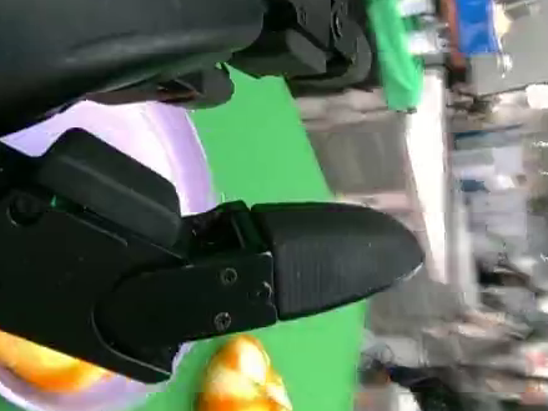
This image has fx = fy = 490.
### How far is the loose bread at (241, 410) from me, looking through this camera in centimetres? Format: JSON
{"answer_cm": 34.4}

### Can you tell if the plate at (185, 141) is closer to the camera than the surface at (527, 188)? Format: JSON
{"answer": true}

### what is distance of the surface at (432, 244) to the camera
I need it in centimetres. Format: JSON
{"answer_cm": 144.0}

### What distance is the surface at (462, 339) from the camera at in centimetres? Format: JSON
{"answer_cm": 283.5}

